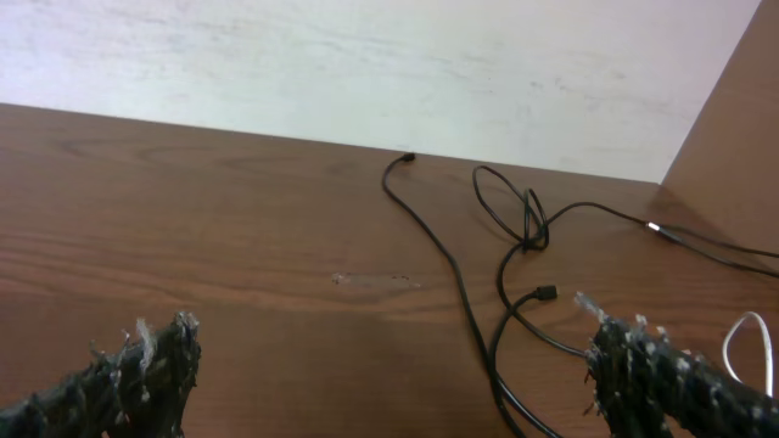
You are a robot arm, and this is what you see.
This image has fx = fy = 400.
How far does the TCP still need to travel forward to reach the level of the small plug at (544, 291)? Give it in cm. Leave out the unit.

24.7

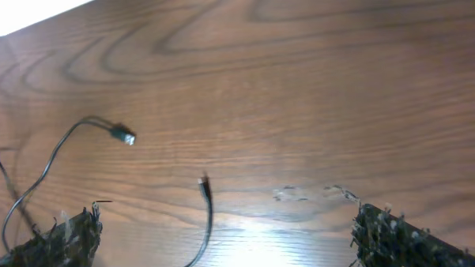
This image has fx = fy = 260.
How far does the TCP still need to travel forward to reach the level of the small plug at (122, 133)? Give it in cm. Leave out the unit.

27.5

